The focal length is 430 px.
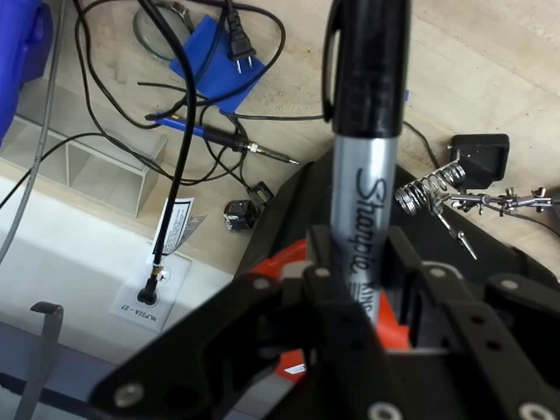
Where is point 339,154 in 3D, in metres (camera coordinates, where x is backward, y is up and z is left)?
(-0.148, 0.019, -0.020)

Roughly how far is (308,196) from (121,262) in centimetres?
31.6

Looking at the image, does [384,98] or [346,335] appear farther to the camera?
[384,98]

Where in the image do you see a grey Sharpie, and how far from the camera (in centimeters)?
[363,186], 14.6 centimeters

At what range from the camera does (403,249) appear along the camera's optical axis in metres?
0.146

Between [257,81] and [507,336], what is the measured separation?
1.267 ft

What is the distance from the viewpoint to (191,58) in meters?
0.419

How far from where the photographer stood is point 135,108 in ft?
1.755

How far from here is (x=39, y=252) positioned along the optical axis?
0.575m

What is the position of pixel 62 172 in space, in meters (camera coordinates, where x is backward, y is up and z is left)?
(-0.571, 0.050, 0.290)

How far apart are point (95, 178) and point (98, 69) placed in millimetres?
145

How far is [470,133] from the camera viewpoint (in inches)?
17.56

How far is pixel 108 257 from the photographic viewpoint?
60.6cm

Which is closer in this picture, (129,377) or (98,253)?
(129,377)

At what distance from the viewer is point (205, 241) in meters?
0.661

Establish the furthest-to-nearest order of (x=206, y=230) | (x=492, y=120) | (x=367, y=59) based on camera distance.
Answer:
(x=206, y=230), (x=492, y=120), (x=367, y=59)

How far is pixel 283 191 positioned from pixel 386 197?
15.01 inches

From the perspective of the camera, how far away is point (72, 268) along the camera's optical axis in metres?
0.581
